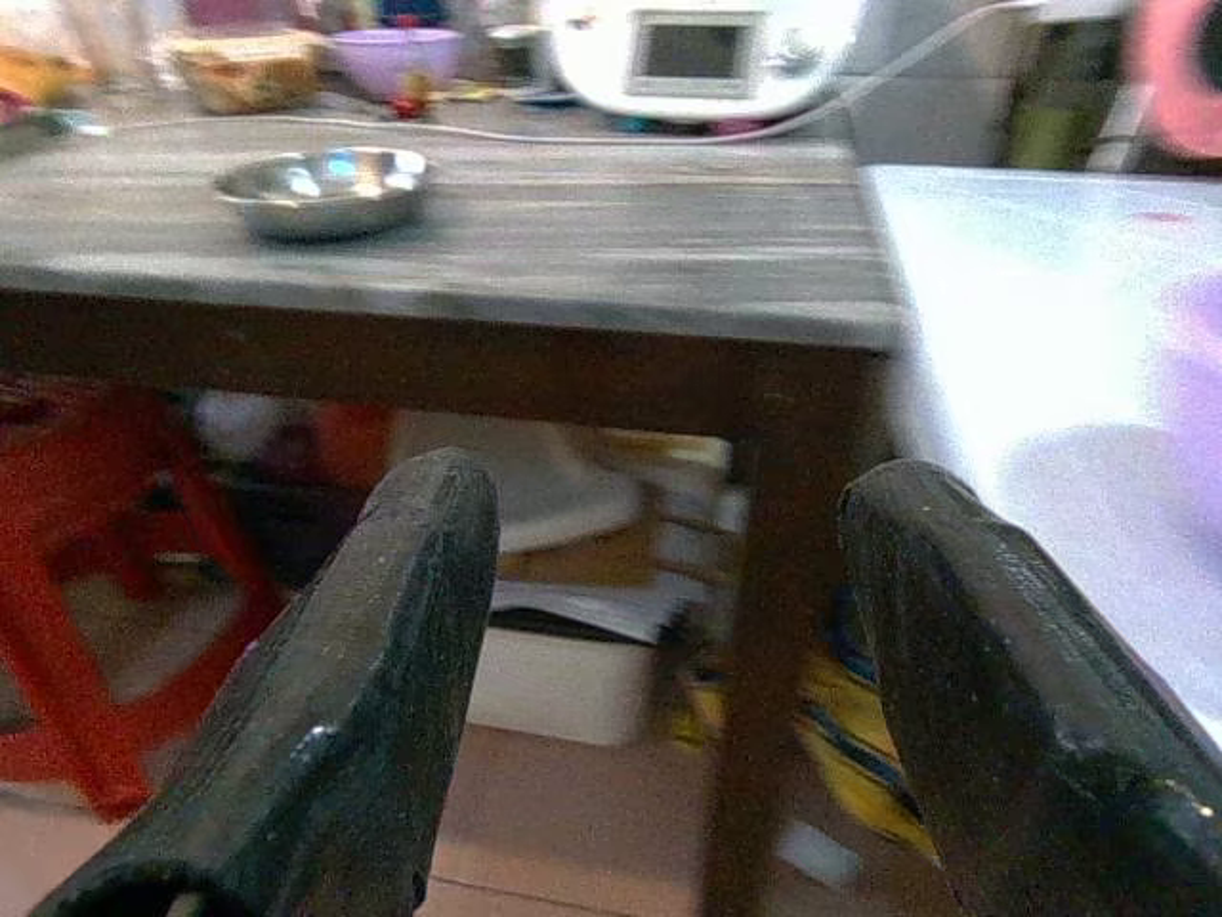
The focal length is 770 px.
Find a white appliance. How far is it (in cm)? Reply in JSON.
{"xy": [646, 58], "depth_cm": 68.0}
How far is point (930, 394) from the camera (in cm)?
30.2
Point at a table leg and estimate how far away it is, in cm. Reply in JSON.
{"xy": [791, 572], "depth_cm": 45.3}
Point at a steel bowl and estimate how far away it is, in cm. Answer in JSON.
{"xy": [340, 176], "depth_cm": 51.1}
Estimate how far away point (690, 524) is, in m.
0.919
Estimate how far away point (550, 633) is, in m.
0.833
